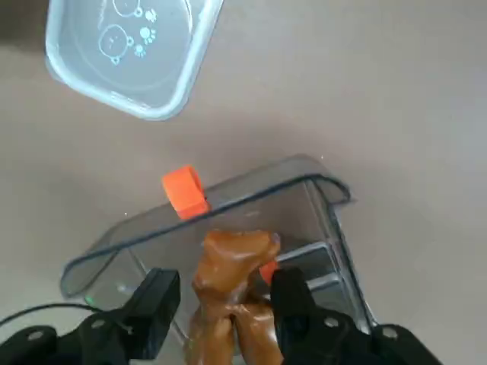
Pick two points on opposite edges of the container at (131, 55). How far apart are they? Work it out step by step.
Real span ≈ 12.2 cm
Edge pixels: (47, 60), (202, 60)
Apparent span = 202 - 47 = 155 px
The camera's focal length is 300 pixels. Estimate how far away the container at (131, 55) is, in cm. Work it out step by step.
Depth = focal length * real span / apparent span = 300 * 12.2 / 155 = 23.6 cm
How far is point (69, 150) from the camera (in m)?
0.257
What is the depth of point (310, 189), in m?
0.261
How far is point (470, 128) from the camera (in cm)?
23.7
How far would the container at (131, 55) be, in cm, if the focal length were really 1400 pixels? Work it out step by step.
Depth = focal length * real span / apparent span = 1400 * 12.2 / 155 = 110.2 cm
